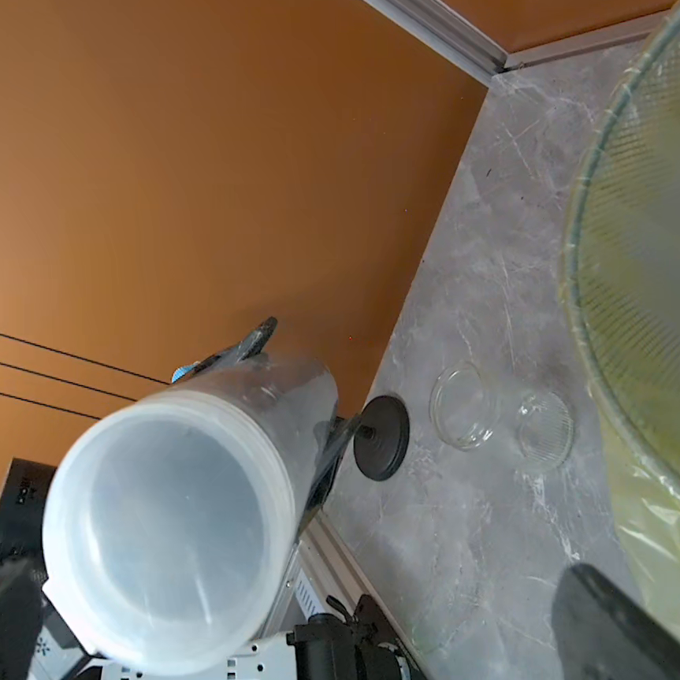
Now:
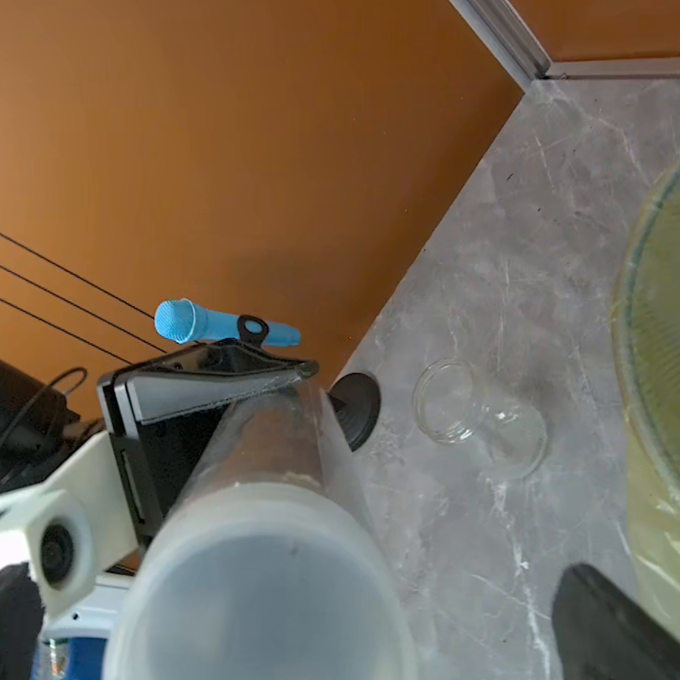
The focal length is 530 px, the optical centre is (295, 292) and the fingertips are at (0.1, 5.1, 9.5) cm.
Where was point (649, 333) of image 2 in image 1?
[602, 307]
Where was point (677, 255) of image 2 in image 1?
[615, 226]
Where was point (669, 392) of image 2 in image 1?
[633, 359]
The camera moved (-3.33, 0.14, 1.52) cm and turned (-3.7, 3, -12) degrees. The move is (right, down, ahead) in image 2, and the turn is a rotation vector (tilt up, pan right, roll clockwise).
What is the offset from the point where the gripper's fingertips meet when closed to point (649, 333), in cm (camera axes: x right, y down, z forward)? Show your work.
Same point in image 1: (602, 307)
Lens distortion: small
With the camera's turn undone = (602, 307) rotated by (3.7, -3, 12) degrees = (559, 332)
Parallax in x = 559 − 649 = -90 px
Pixels from centre = 559 − 295 = 264 px
Depth = (focal length × move right − pixels from centre × move ahead) / parallax = (530 × (-3.33) − 264 × 1.52) / (-90) = (-1764.9 − 401.28) / (-90) = -2166.18 / (-90) = 24.1 cm
Right of the camera ≈ 16.2 cm
Down from the camera ≈ 1.7 cm
Offset = (right, down, depth) − fingertips = (16.2, 1.7, 24.1) − (0.1, 5.1, 9.5) = (16.1, -3.4, 14.6) cm
Between the fingers? no
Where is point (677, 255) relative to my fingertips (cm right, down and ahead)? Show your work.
Same point in image 1: (615, 226)
Lens distortion: small
With the camera's turn undone = (615, 226) rotated by (3.7, -3, 12) degrees = (590, 258)
Parallax in x = 590 − 677 = -87 px
Pixels from centre = 590 − 295 = 295 px
Depth = (focal length × move right − pixels from centre × move ahead) / parallax = (530 × (-3.33) − 295 × 1.52) / (-87) = (-1764.9 − 448.4) / (-87) = -2213.3 / (-87) = 25.4 cm
Right of the camera ≈ 18.3 cm
Down from the camera ≈ -1.6 cm
Offset = (right, down, depth) − fingertips = (18.3, -1.6, 25.4) − (0.1, 5.1, 9.5) = (18.2, -6.7, 15.9) cm
Between the fingers? no
